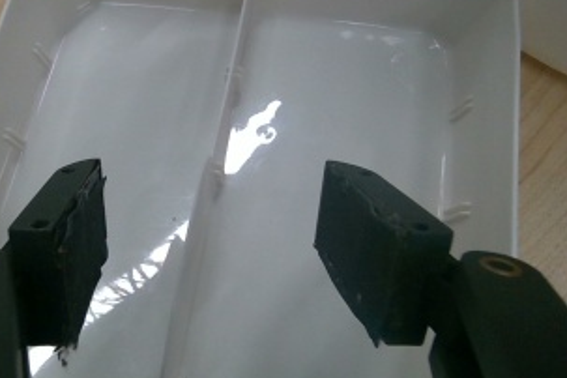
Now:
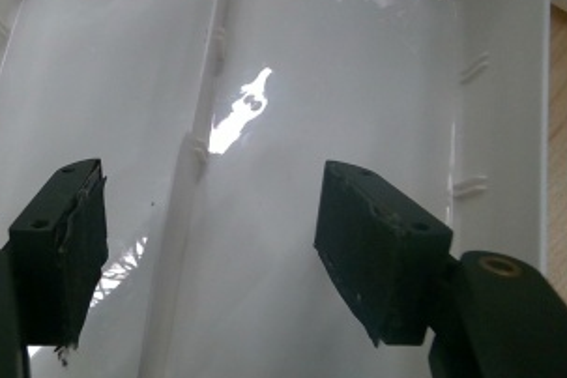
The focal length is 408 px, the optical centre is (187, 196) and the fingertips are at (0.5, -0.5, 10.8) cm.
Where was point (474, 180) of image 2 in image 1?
[460, 206]
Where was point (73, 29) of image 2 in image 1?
[108, 63]
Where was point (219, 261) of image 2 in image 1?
[234, 271]
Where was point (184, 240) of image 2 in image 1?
[202, 251]
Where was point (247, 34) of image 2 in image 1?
[262, 72]
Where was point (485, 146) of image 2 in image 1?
[470, 177]
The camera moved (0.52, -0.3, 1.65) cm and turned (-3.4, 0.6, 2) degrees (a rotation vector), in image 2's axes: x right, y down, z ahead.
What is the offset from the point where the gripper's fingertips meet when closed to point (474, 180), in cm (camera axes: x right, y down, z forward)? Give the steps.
Match in image 1: (460, 206)
Lens distortion: small
Without the rotation = (460, 206) rotated by (3.4, -0.6, -2) degrees = (454, 172)
Shift in x = 454 - 474 = -20 px
Pixels from centre = 454 - 187 = 267 px
Depth = (focal length · move right - pixels from centre · move ahead) / shift = (408 · 0.52 - 267 · 1.65) / (-20) = (212.16 - 440.55) / (-20) = -228.39 / (-20) = 11.4 cm
Right of the camera = (x - centre x) · depth / focal length = (474 - 187) · 11.4 / 408 = 8.0 cm
Down from the camera = (y - centre y) · depth / focal length = (180 - 196) · 11.4 / 408 = -0.4 cm
Offset = (right, down, depth) - fingertips = (8.0, -0.4, 11.4) - (0.5, -0.5, 10.8) = (7.5, 0.1, 0.6) cm
Between the fingers? no
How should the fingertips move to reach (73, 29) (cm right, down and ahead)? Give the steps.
Match in image 1: (108, 63)
Lens distortion: small
Without the rotation = (108, 63) rotated by (3.4, -0.6, -2) degrees = (97, 38)
Shift in x = 97 - 73 = 24 px
Pixels from centre = 97 - 187 = -90 px
Depth = (focal length · move right - pixels from centre · move ahead) / shift = (408 · 0.52 - (-90) · 1.65) / 24 = (212.16 - (-148.5)) / 24 = 360.66 / 24 = 15.0 cm
Right of the camera = (x - centre x) · depth / focal length = (73 - 187) · 15.0 / 408 = -4.2 cm
Down from the camera = (y - centre y) · depth / focal length = (29 - 196) · 15.0 / 408 = -6.1 cm
Offset = (right, down, depth) - fingertips = (-4.2, -6.1, 15.0) - (0.5, -0.5, 10.8) = (-4.7, -5.6, 4.2) cm
Between the fingers? no
